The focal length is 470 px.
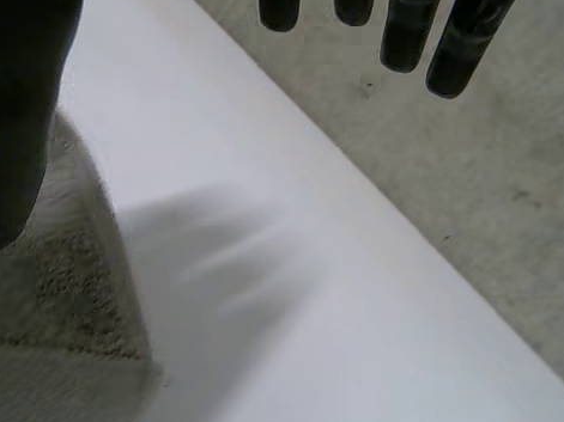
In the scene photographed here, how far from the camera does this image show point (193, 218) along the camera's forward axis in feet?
1.081

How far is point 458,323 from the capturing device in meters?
0.465

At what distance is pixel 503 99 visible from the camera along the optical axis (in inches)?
19.47

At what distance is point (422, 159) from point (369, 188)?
0.220 ft

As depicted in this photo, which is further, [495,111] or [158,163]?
[495,111]

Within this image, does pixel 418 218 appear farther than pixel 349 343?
Yes

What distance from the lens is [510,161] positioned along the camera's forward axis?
504 mm

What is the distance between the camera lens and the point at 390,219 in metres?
0.528

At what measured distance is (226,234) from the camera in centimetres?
34.5

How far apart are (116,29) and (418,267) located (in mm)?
368

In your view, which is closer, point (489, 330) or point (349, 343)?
point (349, 343)

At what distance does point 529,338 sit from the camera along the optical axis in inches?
20.88

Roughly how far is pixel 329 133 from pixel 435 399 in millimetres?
321

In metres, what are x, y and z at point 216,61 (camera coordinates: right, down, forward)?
(-0.072, -0.164, 0.507)

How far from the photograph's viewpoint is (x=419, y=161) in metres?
0.542

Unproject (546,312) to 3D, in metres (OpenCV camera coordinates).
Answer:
(0.283, 0.109, 0.519)

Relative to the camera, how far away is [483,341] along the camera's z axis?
472 mm

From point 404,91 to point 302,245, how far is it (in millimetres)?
245

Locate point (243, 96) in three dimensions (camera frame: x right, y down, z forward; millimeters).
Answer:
(-41, -122, 494)

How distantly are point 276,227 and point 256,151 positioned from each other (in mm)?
89

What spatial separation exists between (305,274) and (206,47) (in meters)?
0.291
